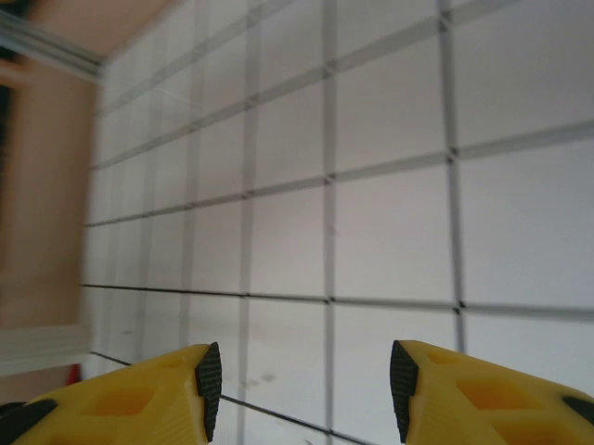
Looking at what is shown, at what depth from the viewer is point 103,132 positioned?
0.628 metres

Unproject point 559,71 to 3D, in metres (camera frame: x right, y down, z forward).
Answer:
(0.152, -0.090, 0.211)

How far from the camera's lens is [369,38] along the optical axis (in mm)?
298

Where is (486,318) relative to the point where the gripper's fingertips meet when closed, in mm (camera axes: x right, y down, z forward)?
(113, 21, 127)

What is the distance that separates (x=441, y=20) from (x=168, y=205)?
14.05 inches

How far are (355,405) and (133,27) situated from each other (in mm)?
661

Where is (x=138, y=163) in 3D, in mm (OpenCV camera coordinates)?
(-230, -91, 532)

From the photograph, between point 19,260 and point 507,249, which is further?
point 19,260

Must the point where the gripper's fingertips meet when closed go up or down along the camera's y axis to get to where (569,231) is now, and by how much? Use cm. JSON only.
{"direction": "up", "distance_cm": 3.2}

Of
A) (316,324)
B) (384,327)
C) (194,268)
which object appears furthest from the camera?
(194,268)

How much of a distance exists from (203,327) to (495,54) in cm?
35.3

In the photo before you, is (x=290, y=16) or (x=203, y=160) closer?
(x=290, y=16)

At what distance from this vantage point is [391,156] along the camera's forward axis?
27.4 centimetres

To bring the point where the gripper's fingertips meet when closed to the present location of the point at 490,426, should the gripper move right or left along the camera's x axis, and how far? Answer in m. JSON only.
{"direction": "right", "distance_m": 0.027}

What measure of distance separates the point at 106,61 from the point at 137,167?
10.90 inches

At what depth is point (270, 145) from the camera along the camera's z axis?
358mm

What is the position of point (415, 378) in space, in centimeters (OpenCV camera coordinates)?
(2.4, 3.1, 7.4)

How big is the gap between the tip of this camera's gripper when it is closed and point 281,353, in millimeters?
239

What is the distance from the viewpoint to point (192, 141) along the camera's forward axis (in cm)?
44.7

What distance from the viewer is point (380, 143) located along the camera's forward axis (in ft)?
0.921

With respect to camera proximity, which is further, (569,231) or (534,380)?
(569,231)

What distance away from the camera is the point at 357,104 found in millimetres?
298

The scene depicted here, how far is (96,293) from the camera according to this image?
57.3 centimetres

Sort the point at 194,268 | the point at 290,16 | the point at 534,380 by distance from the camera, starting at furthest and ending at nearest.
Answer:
the point at 194,268 → the point at 290,16 → the point at 534,380

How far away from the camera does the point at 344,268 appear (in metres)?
0.288

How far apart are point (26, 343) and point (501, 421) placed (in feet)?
2.013

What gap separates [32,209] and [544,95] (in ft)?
2.401
